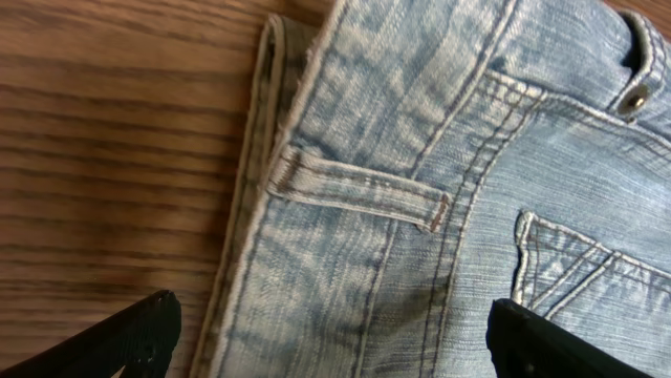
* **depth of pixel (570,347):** 66 millimetres.
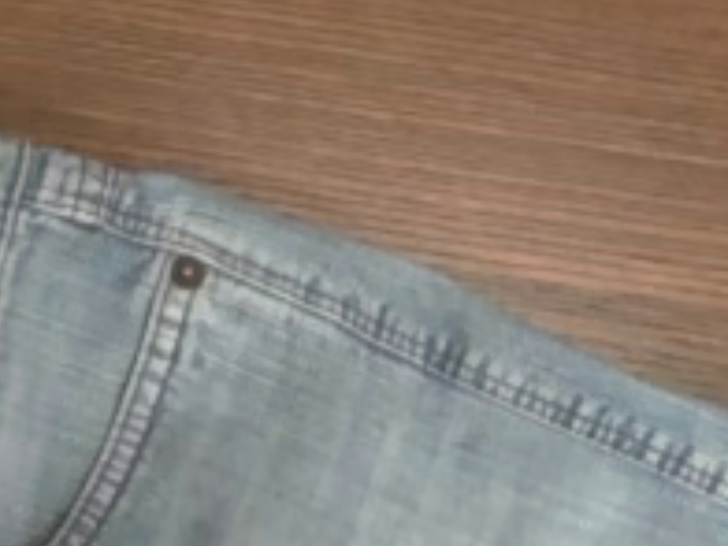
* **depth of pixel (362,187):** 366 millimetres.
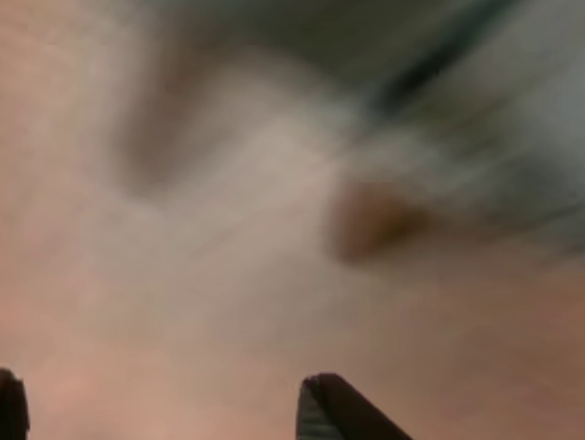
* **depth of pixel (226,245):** 113 millimetres.
